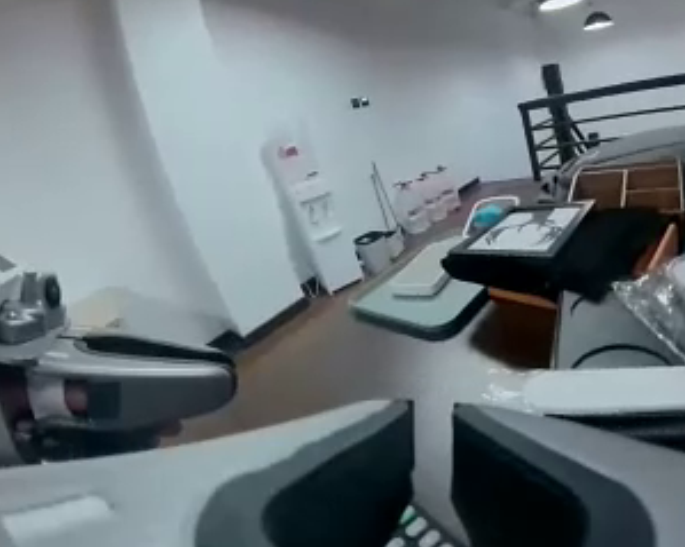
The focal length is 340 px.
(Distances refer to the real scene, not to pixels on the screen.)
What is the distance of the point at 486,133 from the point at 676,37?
3.50 meters

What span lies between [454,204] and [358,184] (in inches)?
46.19

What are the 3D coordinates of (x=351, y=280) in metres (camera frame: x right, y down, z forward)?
(0.069, 0.055, 2.749)

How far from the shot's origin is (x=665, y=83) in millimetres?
1440

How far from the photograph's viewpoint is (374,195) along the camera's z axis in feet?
10.23

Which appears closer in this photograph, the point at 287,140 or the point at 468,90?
the point at 287,140

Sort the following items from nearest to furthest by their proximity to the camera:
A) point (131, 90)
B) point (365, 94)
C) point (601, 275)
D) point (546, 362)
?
1. point (601, 275)
2. point (546, 362)
3. point (131, 90)
4. point (365, 94)

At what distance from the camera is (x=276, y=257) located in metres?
2.48

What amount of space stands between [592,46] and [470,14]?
2.28m

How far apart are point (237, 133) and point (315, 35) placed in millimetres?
1200

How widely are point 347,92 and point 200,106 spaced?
1.34 metres

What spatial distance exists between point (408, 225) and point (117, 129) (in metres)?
2.44

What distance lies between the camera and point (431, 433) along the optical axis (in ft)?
1.09

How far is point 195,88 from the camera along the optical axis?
196.4 cm

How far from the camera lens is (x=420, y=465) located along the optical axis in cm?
30.4

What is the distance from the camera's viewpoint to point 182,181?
2015mm

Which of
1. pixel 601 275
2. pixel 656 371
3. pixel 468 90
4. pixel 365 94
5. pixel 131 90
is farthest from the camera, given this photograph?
pixel 468 90

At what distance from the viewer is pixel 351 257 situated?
2708 millimetres

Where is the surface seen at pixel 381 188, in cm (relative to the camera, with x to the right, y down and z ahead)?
(34.9, -79.1, 314.6)

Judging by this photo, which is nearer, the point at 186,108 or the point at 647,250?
the point at 647,250

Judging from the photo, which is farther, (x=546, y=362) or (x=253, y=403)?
(x=253, y=403)

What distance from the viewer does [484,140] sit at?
395.4 centimetres

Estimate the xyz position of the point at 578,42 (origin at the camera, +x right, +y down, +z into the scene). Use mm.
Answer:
(3622, -3705, 3911)
